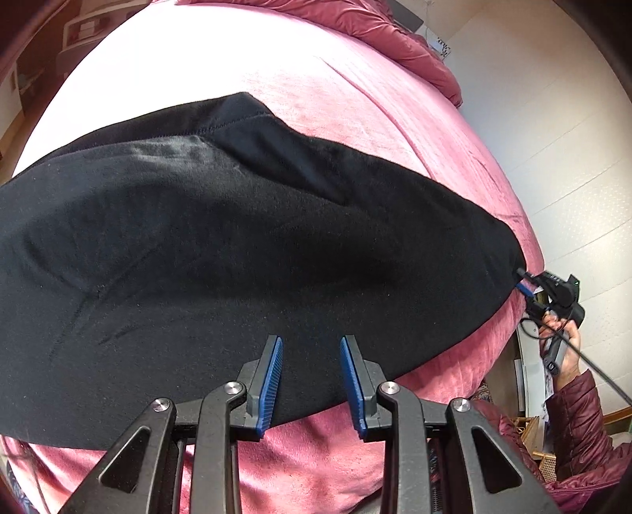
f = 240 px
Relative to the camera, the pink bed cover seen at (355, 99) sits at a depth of 0.32 metres.
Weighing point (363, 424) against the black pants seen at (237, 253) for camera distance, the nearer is point (363, 424).
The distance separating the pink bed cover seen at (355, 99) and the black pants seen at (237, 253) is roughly 0.35 metres.
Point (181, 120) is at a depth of 0.14 metres.
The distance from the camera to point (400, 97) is 0.46 metres.
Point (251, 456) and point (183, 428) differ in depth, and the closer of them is point (183, 428).
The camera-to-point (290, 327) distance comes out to 0.15 metres.
